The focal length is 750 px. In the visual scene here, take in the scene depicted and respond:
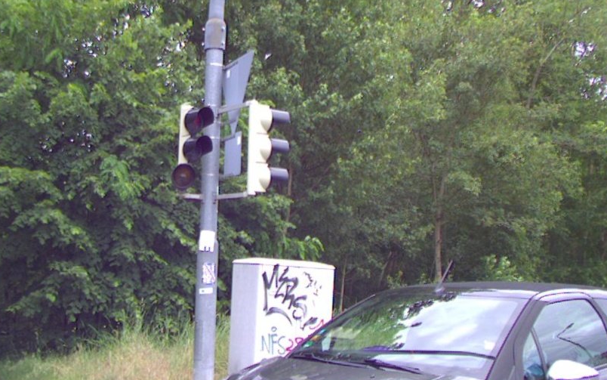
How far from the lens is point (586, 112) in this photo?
83.6ft

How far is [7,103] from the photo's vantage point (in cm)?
1086

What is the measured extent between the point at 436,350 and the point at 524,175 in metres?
13.4

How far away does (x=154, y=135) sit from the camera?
36.3ft

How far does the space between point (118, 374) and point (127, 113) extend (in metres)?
5.24

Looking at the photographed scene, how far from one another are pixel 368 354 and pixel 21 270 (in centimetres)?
942

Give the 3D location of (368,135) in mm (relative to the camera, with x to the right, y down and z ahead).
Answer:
(1078, -891, 13740)

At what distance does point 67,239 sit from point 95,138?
153cm

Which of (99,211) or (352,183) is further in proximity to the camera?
(352,183)

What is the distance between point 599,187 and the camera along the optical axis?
28007mm

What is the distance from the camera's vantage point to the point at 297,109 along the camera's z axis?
13.3 metres

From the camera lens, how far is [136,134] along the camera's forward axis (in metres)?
12.1

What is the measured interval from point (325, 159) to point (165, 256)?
499cm

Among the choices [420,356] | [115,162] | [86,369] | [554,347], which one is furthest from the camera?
[115,162]

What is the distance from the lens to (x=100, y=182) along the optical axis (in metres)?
10.8

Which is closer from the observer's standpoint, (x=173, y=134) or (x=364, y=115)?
(x=173, y=134)

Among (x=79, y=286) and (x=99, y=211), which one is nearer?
(x=79, y=286)

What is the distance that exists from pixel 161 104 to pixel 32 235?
2.85 meters

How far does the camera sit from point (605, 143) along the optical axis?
2436 centimetres

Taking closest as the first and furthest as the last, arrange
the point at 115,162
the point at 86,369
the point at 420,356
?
the point at 420,356, the point at 86,369, the point at 115,162

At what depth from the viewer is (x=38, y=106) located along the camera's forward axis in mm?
12216

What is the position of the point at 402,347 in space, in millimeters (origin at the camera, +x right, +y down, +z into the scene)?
(637, 1014, 5129)

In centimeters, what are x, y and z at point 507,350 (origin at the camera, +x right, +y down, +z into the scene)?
(104, 81, 412)
